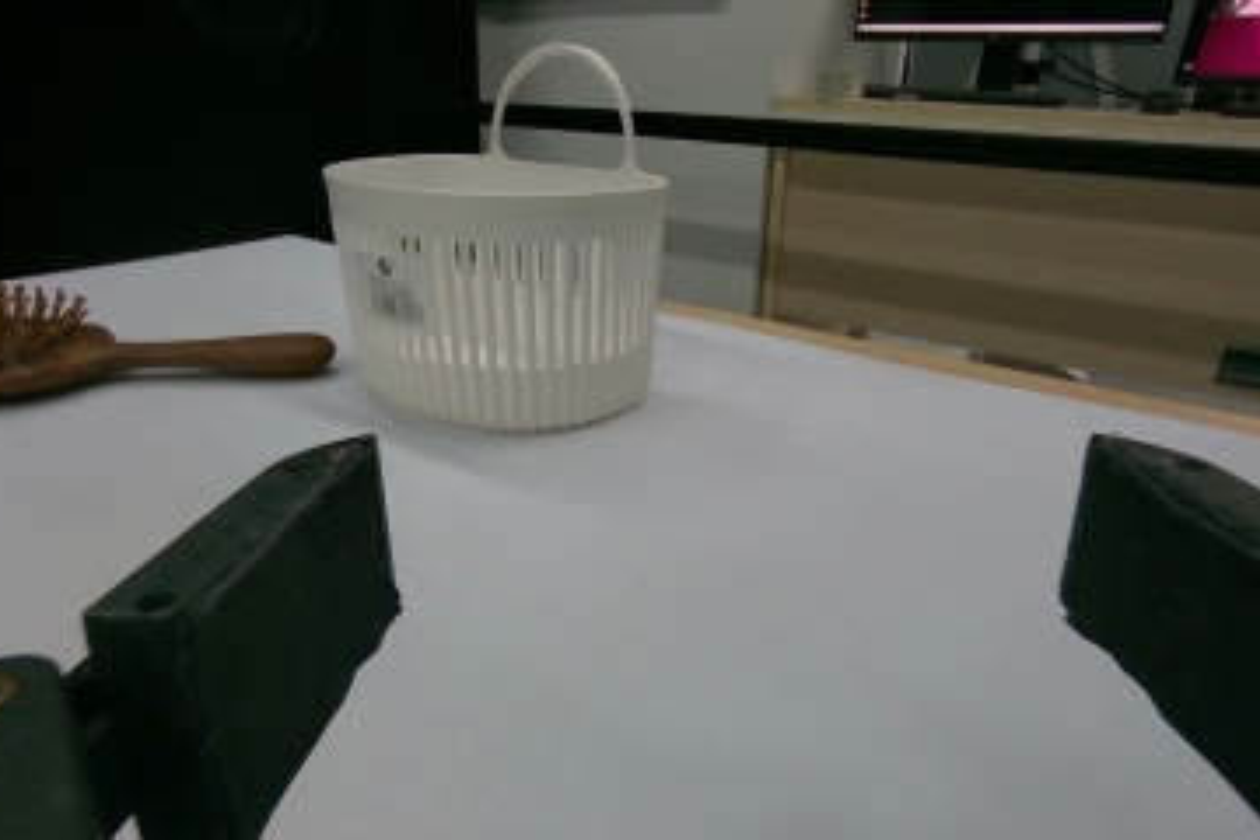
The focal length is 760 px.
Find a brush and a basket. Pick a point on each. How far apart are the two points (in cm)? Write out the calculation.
Brush: at (75, 351), depth ≈ 35.7 cm
Basket: at (498, 288), depth ≈ 29.6 cm
Difference in the image plane ≈ 21.4 cm
Depth difference = 35.7 - 29.6 = 6.1 cm
Distance = √(difference in the image plane² + depth difference²) = √(21.4² + 6.1²) = 22.3 cm
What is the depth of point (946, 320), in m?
1.42
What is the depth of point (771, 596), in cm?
23.0
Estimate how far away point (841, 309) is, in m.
1.52
